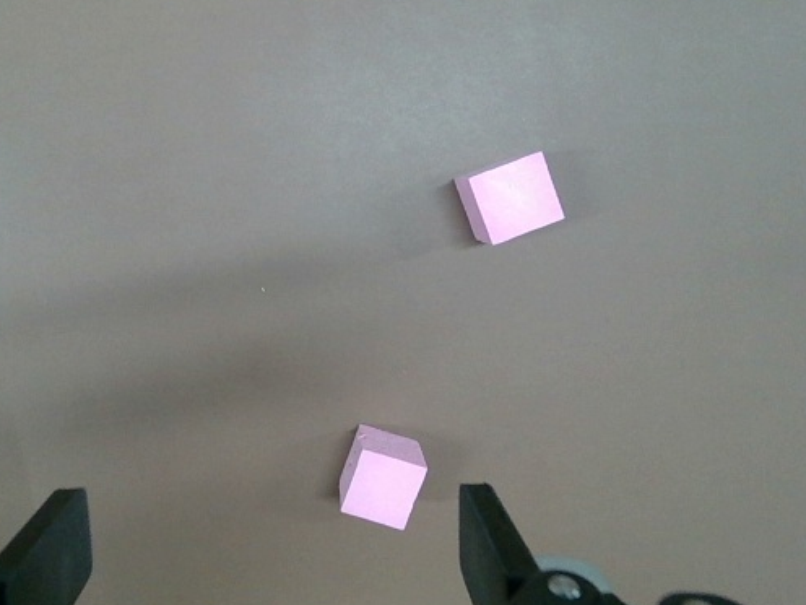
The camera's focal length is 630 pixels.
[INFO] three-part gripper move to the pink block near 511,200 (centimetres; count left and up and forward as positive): [-17.1, 7.1, 35.3]
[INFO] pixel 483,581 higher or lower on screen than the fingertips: lower
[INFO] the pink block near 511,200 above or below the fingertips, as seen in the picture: above
